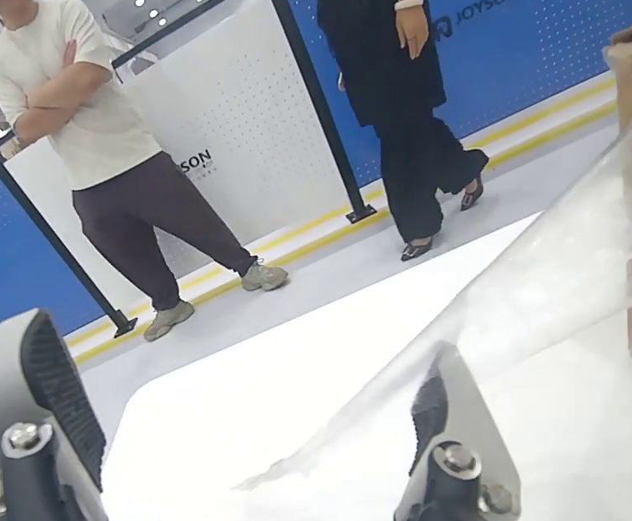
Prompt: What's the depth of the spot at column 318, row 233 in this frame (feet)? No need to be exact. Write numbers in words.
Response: seven feet

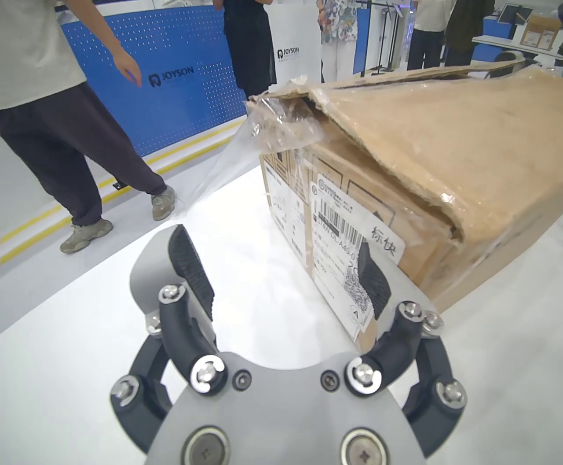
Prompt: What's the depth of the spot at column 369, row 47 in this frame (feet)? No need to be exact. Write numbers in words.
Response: twelve feet

